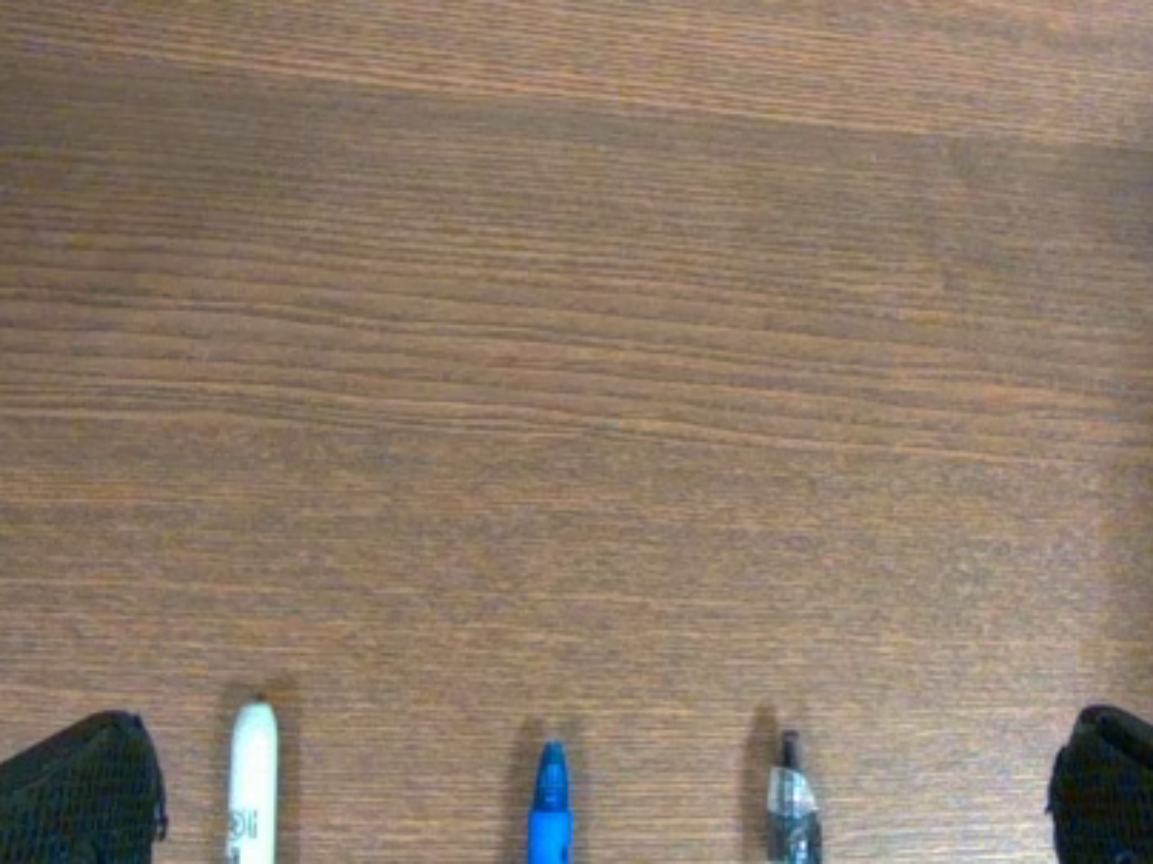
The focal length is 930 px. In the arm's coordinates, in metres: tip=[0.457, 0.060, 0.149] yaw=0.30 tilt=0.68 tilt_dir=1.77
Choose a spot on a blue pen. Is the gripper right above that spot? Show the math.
Blue pen: pixel (552, 819)
Where the gripper would land: (565, 686)
Gap right in the picture ≈ -0.002 m
Gap up in the picture ≈ -0.032 m
Picture right, in the arm's axes = (cos(yaw), sin(yaw)) = (cos(0.30), sin(0.30)) = (0.955, 0.296)
Picture up, in the arm's axes = (-sin(yaw), cos(yaw)) = (-0.296, 0.955)
Move = gap right · picture right + gap up · picture up = -0.002 · (0.955, 0.296) + (-0.032) · (-0.296, 0.955) = (0.008, -0.031) m
Target = tip + move = (0.457, 0.060) + (0.008, -0.031) = (0.465, 0.029) m
Length of the move = √(0.008² + (-0.031)²) = 0.032 m
Lined up (within 0.02 m)? 0.032 ≥ 0.02, so no
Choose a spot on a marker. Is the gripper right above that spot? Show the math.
Marker: pixel (255, 731)
Where the gripper would land: (565, 686)
Gap right in the picture ≈ -0.078 m
Gap up in the picture ≈ -0.011 m
Picture right, in the arm's axes = (cos(yaw), sin(yaw)) = (cos(0.30), sin(0.30)) = (0.955, 0.296)
Picture up, in the arm's axes = (-sin(yaw), cos(yaw)) = (-0.296, 0.955)
Move = gap right · picture right + gap up · picture up = -0.078 · (0.955, 0.296) + (-0.011) · (-0.296, 0.955) = (-0.071, -0.034) m
Target = tip + move = (0.457, 0.060) + (-0.071, -0.034) = (0.386, 0.026) m
Length of the move = √((-0.071)² + (-0.034)²) = 0.079 m
Lined up (within 0.02 m)? 0.079 ≥ 0.02, so no
